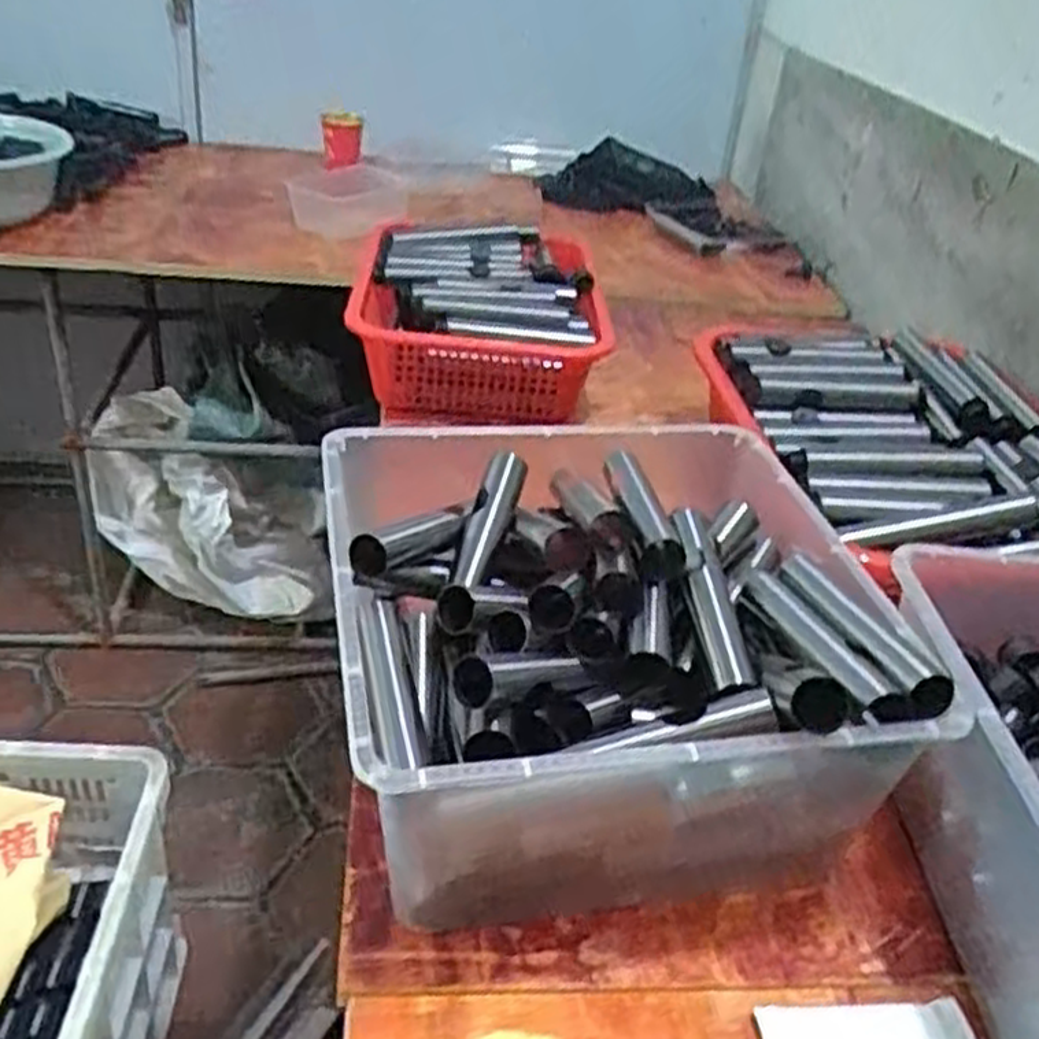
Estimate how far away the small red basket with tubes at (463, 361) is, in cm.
105.7
